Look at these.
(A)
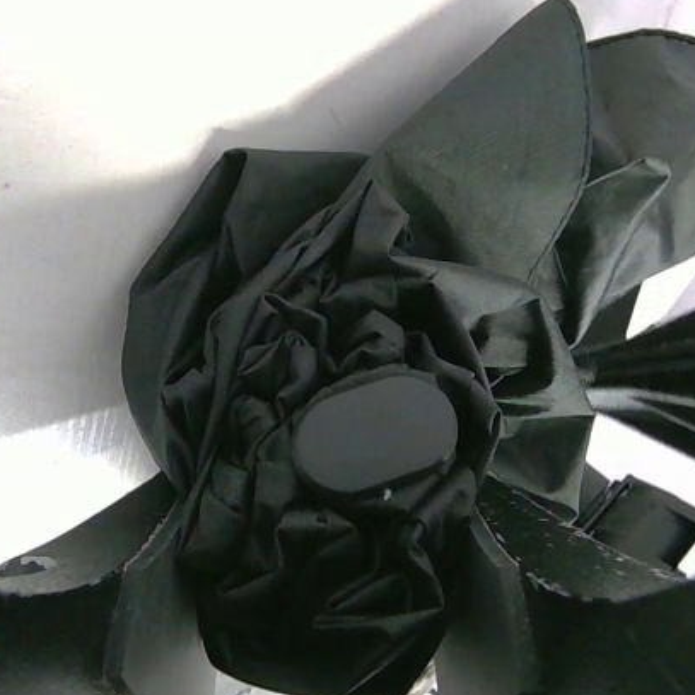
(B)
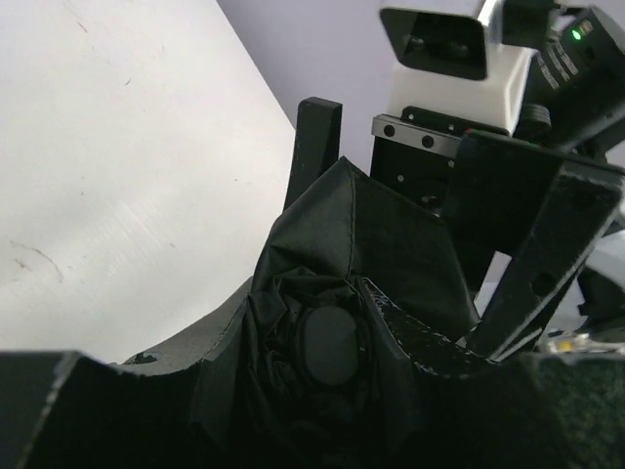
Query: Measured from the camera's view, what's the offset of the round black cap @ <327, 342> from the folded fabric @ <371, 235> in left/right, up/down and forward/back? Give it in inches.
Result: 0.7 inches to the left, 1.2 inches down, 1.3 inches back.
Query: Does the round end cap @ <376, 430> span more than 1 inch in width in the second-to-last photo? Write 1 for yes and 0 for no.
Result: 0
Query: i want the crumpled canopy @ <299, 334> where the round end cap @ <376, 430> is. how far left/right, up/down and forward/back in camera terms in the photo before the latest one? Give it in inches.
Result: 0.4 inches to the right, 0.5 inches down, 0.3 inches back.
